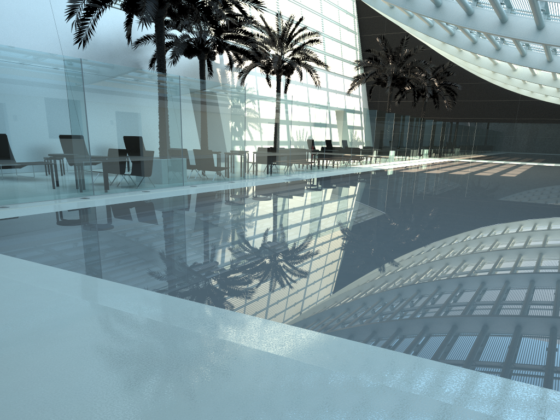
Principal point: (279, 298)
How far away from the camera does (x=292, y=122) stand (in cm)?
1668

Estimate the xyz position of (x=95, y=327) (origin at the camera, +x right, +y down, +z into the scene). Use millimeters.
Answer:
(-1321, 208, 3411)

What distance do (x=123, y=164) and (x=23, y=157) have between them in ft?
7.70

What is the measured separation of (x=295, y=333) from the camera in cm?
351

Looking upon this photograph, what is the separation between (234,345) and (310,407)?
874 millimetres

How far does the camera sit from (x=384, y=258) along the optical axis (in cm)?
580

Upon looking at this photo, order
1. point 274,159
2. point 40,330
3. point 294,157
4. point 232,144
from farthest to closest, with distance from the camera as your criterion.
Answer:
point 294,157, point 274,159, point 232,144, point 40,330

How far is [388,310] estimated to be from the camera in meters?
4.07

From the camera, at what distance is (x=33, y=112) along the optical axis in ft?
28.6

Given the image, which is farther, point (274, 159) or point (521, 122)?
point (521, 122)

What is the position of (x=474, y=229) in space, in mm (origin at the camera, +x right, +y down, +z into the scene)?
(3236, -1154, 7936)

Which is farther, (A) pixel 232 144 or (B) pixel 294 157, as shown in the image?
(B) pixel 294 157

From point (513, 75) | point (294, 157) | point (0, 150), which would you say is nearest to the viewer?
point (0, 150)

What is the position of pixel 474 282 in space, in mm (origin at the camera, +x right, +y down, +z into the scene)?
(2025, -169, 4951)

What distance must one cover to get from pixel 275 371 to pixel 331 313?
4.03 ft

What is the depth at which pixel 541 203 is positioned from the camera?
38.4 feet

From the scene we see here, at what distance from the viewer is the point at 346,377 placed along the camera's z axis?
2822 millimetres

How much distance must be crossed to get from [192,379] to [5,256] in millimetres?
3824

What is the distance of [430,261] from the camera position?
5.77 metres

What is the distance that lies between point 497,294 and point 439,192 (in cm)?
950

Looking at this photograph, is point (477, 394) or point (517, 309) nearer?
point (477, 394)

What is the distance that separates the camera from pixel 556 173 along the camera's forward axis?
23.9 meters

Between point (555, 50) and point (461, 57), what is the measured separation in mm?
7748
